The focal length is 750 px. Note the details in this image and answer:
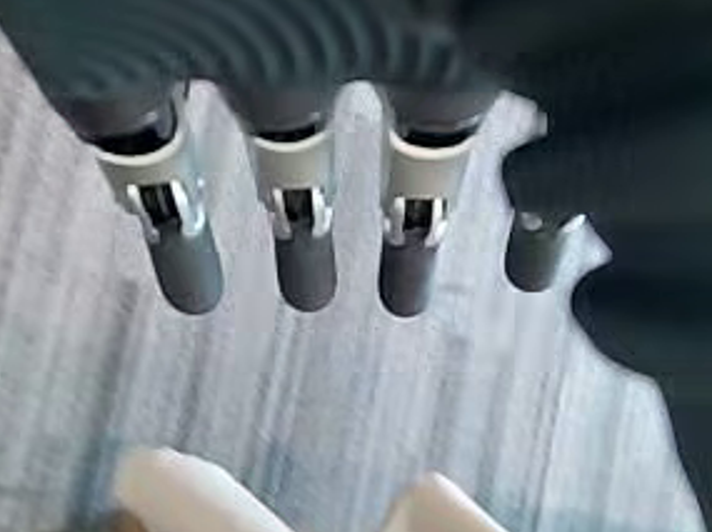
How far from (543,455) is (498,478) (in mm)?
76

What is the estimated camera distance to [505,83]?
7.4 centimetres

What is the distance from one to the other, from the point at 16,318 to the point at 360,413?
339 mm

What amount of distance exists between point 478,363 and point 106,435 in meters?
0.419

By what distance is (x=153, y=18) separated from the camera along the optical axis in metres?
0.088

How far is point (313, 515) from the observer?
72.2 cm

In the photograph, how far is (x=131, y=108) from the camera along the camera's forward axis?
118 mm

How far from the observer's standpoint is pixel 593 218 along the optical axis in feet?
0.224

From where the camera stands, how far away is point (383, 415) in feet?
2.514

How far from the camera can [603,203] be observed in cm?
6.6

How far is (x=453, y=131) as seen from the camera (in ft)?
0.450

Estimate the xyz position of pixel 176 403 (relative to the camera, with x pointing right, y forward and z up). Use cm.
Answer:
(-15.7, 64.3, -12.0)

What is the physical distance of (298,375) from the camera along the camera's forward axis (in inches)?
28.06

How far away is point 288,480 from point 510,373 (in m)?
0.304

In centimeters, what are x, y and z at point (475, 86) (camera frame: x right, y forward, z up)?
(1.8, 11.7, 2.6)

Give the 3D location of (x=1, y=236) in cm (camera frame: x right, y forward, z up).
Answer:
(-26.8, 57.0, 2.1)

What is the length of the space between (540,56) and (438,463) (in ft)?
2.556

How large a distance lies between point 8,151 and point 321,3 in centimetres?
55.9
